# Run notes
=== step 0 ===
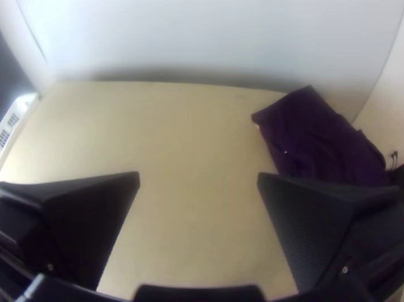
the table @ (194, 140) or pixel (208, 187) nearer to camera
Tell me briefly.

Going with pixel (208, 187).

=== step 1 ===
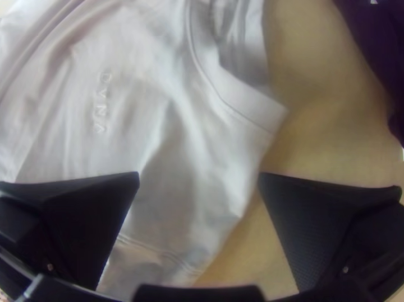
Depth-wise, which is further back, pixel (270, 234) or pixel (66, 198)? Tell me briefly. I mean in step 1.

Farther: pixel (270, 234)

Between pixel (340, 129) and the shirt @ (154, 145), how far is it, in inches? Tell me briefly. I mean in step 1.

It comes to 6.2 inches.

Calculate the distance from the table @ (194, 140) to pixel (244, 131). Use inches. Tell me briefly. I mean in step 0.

roughly 4.8 inches

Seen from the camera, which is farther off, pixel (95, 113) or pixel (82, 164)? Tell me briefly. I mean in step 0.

The farther one is pixel (95, 113).

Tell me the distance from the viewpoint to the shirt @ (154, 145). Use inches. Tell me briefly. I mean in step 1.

I'd say 5.9 inches.

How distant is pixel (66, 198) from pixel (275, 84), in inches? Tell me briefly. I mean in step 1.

They're about 6.0 inches apart.

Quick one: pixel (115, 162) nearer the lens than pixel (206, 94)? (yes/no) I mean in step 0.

yes

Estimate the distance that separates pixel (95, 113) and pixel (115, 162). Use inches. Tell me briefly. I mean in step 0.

My estimate is 8.8 inches.

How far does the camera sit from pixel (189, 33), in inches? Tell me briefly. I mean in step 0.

Estimated at 23.3 inches.

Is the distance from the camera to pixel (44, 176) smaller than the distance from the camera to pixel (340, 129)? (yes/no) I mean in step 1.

no

